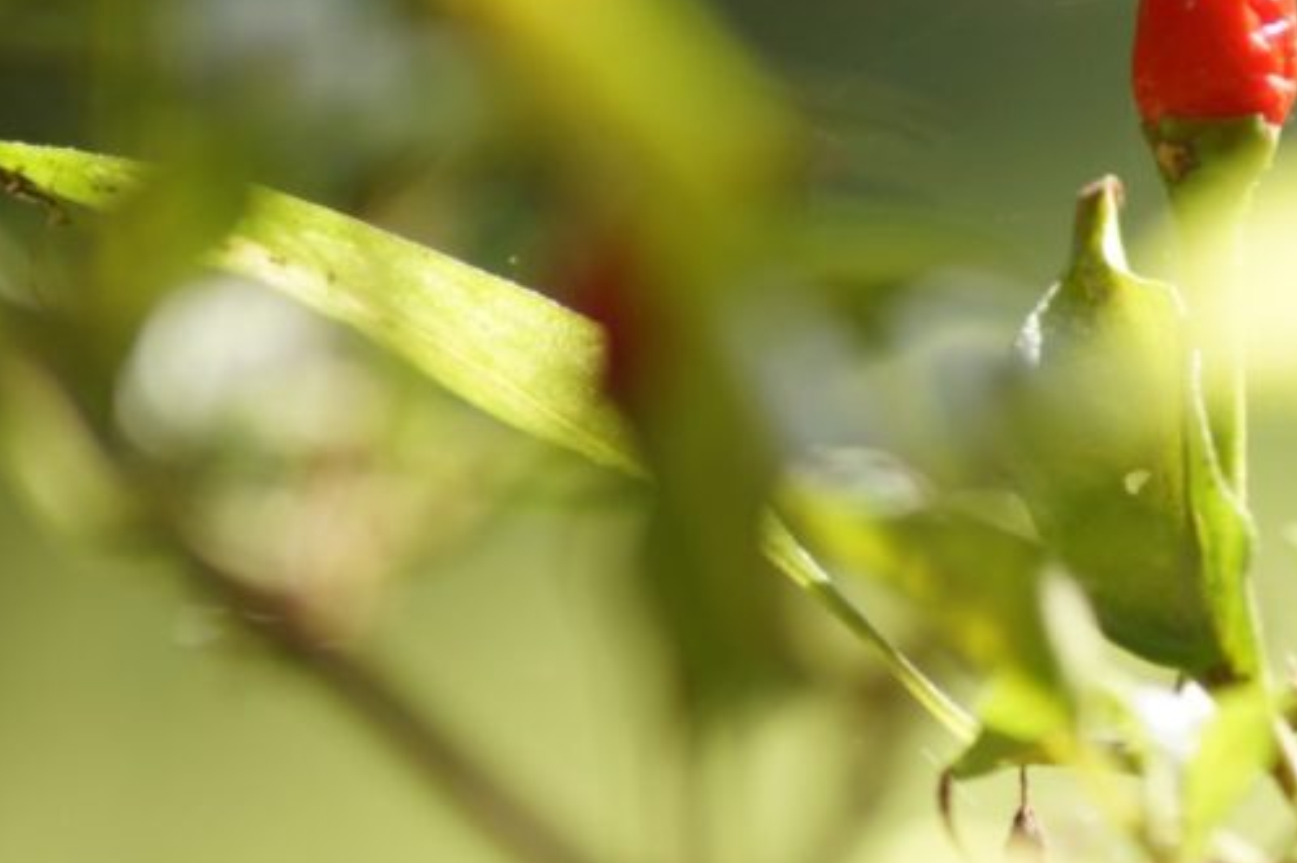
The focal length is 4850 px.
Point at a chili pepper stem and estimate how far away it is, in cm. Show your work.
Position in the image: (1215, 261)
Opposite edges: (1207, 120), (1241, 505)
Size in pixels = √((1241 - 1207)² + (505 - 120)²) = 386 px
Real size ≈ 2.0 cm
Depth = focal length · real size / size in pixels = 4850 · 2.0 / 386 = 25.1 cm
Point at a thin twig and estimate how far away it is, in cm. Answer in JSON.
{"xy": [482, 799], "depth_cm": 26.0}
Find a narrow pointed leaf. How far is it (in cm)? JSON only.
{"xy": [443, 341], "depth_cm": 22.0}
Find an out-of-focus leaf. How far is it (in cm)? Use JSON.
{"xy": [599, 126], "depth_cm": 17.1}
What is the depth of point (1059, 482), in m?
0.228
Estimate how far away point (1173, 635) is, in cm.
23.0
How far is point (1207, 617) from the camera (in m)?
0.229
